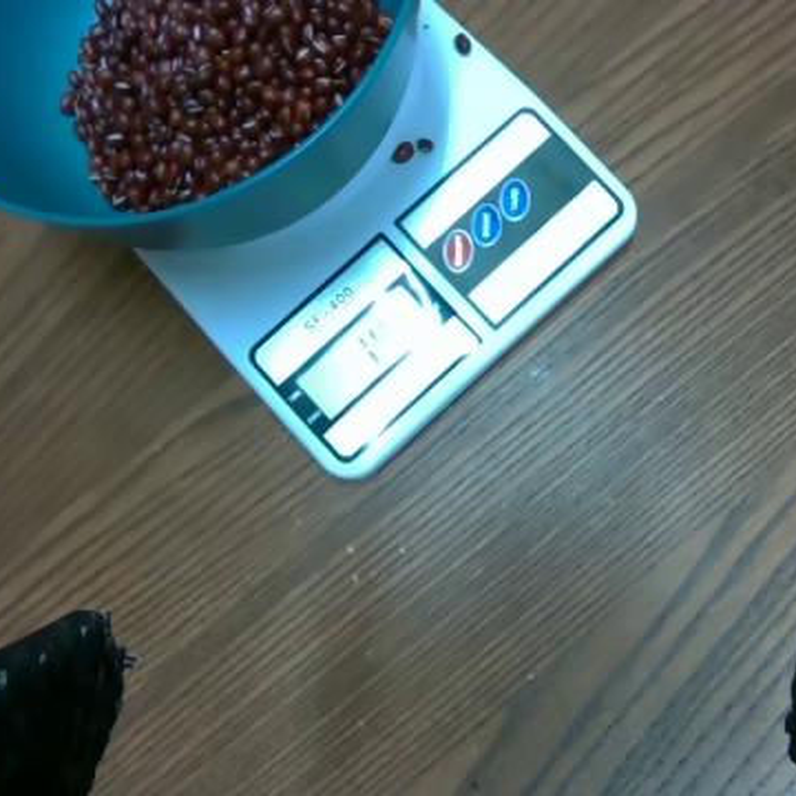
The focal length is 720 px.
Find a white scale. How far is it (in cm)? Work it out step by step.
Pixel: (365, 308)
Edges: (241, 375), (547, 106)
Size in pixels = √((547 - 241)² + (375 - 106)²) = 407 px
Actual size ≈ 15.2 cm
Distance from the camera = focal length × actual size / size in pixels = 720 × 15.2 / 407 = 26.9 cm
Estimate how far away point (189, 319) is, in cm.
29.2
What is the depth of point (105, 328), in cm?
29.4
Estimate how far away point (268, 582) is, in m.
0.270
